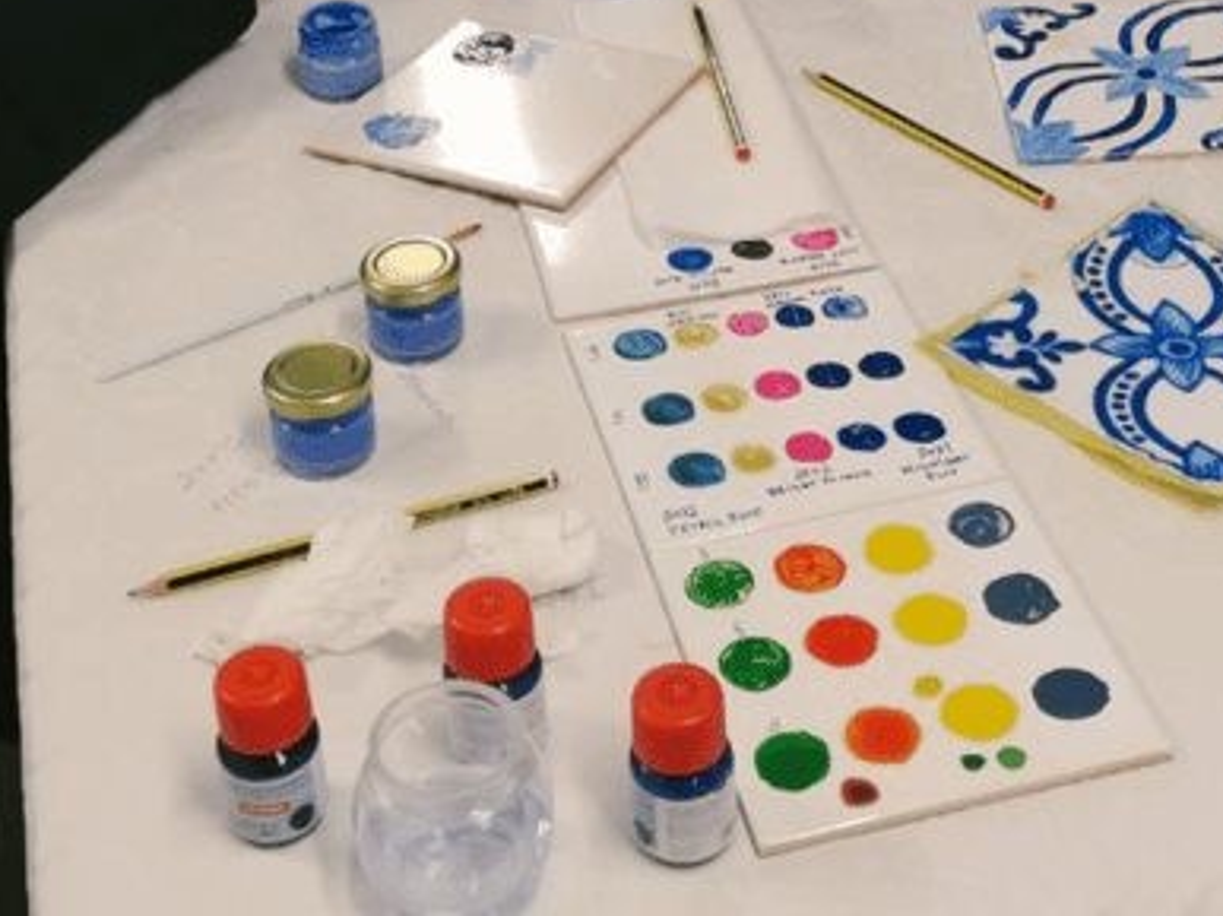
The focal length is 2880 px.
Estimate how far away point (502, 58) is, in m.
1.497
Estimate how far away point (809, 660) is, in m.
1.126
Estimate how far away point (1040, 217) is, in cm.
137.5
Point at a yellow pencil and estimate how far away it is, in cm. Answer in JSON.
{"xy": [305, 540], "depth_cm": 117.7}
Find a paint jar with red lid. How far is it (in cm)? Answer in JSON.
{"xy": [682, 765], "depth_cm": 103.5}
